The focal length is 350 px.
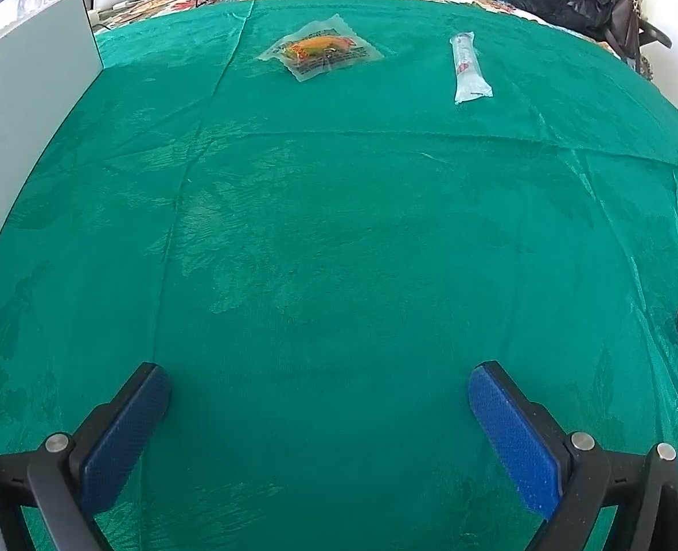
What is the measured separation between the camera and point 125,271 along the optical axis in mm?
129

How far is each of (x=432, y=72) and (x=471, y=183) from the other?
5.27 inches

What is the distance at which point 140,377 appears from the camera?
0.091 m

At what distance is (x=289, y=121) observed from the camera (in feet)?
0.617

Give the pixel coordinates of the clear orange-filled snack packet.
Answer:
(321, 48)

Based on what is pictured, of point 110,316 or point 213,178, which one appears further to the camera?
point 213,178

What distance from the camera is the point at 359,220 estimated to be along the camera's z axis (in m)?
0.148

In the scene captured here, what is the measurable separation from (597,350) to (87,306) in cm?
21.4

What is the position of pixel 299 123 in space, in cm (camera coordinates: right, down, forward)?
(-2.2, -8.6, 18.7)

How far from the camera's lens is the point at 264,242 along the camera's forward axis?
140 mm

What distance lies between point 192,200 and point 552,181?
0.194 meters

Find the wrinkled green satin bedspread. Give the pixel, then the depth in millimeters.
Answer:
[312,225], 145 millimeters

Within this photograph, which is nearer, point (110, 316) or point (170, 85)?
point (110, 316)

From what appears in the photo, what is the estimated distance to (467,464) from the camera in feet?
0.315

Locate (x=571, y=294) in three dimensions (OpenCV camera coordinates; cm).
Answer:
(10.3, 0.9, 13.2)

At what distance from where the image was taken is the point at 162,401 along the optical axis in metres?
0.098

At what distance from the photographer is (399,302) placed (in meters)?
0.127

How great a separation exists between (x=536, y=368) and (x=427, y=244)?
6.7cm

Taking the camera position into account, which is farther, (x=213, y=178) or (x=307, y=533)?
(x=213, y=178)
